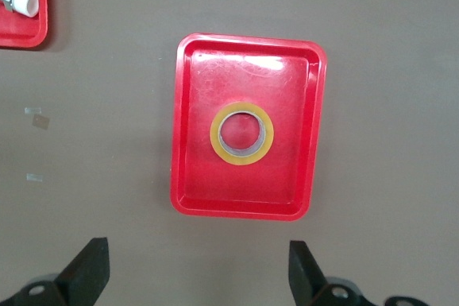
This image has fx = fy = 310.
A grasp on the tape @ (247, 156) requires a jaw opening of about 11.4 cm.
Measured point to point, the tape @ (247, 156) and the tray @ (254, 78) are 14.4 cm apart.
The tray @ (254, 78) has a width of 26.1 cm.
